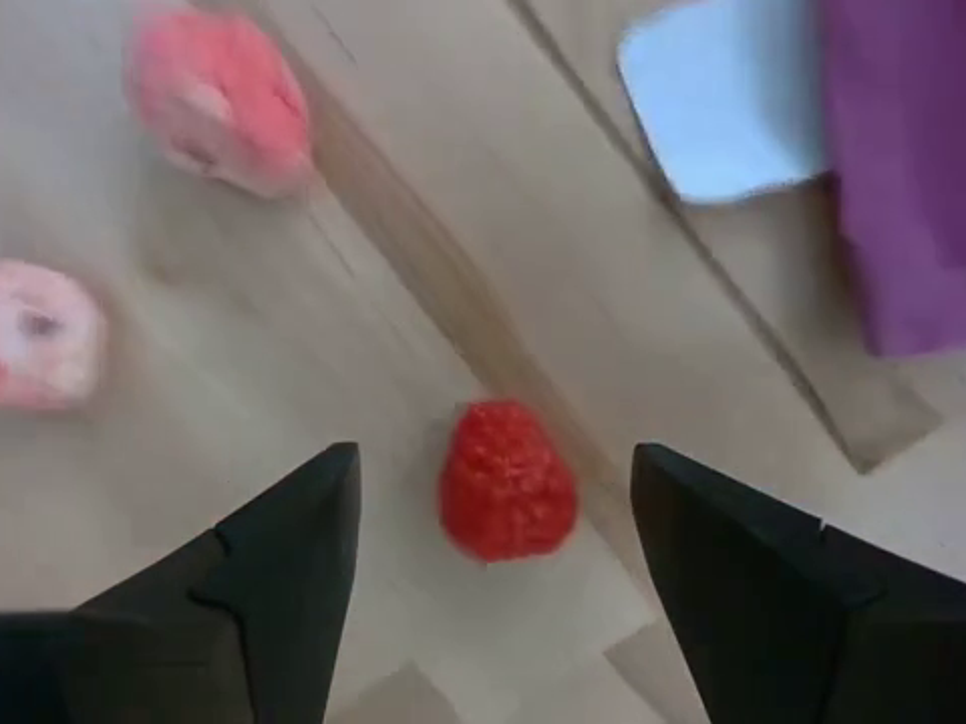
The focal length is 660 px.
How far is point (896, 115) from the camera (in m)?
0.10
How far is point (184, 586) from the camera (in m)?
0.06
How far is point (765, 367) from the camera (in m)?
0.11
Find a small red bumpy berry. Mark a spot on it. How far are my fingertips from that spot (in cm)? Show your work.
Where the fingertips would meet: at (518, 471), depth ≈ 10.9 cm
Small red bumpy berry: at (506, 491), depth ≈ 10.3 cm
Forward = object depth − fingertip depth = 10.3 − 10.9 = -0.6 cm
Right of the fingertips ≈ -0.3 cm
Down from the fingertips ≈ 0.2 cm
Distance = √(forward² + right² + down²) = √((-0.6)² + (-0.3)² + 0.2²) = 0.7 cm
